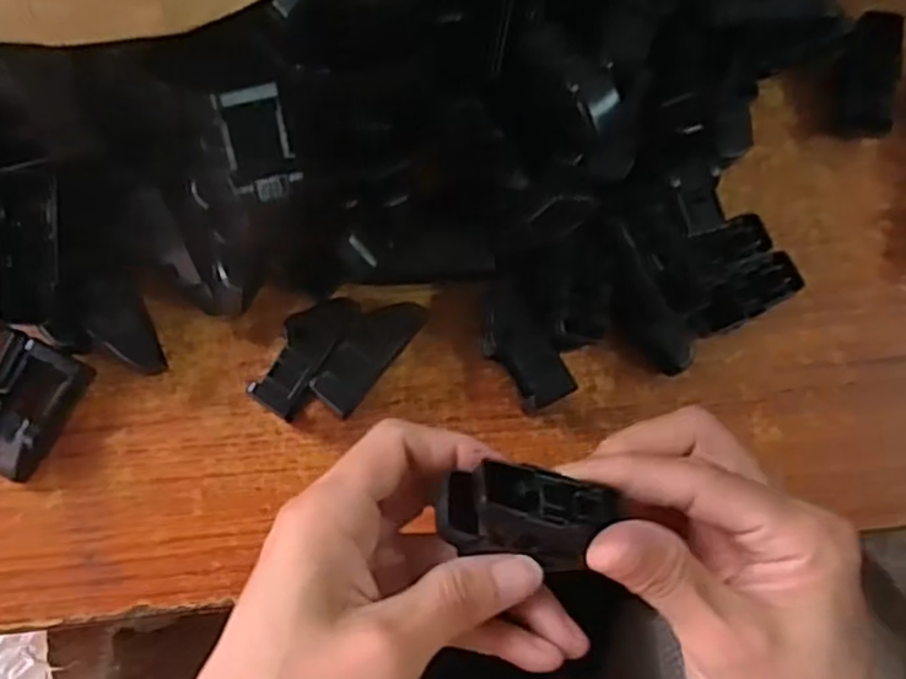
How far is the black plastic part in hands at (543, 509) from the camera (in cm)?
22.3
